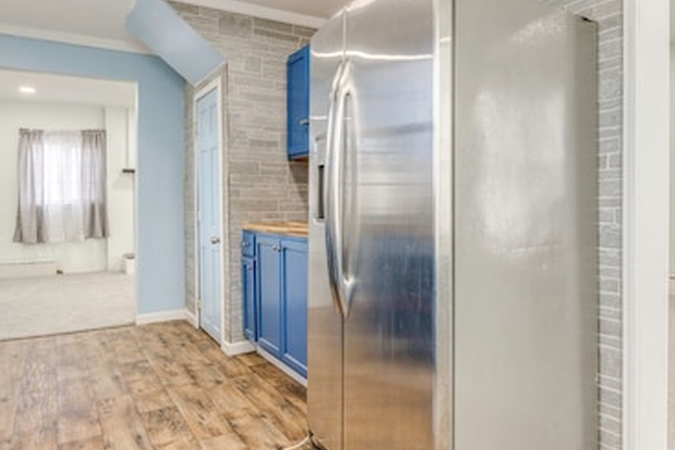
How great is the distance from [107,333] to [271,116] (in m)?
2.31

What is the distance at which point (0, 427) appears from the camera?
2.91 meters

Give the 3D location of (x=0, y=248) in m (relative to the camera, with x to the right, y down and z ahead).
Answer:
(-4.70, 0.32, 8.42)

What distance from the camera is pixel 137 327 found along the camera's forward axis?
16.1 ft

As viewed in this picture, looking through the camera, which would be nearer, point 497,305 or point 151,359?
point 497,305

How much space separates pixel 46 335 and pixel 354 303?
3.76m

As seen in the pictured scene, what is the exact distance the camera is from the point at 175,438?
2.63 m

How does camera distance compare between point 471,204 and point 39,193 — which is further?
point 39,193

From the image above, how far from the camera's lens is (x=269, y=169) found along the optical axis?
13.6 feet

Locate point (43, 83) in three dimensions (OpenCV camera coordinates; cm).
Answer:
(-350, -174, 699)

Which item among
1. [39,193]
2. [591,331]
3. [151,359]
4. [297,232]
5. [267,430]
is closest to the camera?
[591,331]

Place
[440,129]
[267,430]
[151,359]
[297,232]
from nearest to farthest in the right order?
[440,129]
[267,430]
[297,232]
[151,359]

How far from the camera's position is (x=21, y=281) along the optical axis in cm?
792

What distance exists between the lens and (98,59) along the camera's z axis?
4980 mm

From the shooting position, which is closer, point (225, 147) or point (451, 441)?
point (451, 441)

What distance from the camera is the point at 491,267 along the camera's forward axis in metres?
1.66

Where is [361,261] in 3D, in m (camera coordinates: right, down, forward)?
(0.10, 0.13, 1.90)

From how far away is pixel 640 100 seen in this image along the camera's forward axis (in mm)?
1742

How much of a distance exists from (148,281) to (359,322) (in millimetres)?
3571

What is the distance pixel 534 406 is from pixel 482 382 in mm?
269

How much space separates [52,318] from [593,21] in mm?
5351

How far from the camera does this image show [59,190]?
28.3ft

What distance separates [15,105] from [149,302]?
509cm
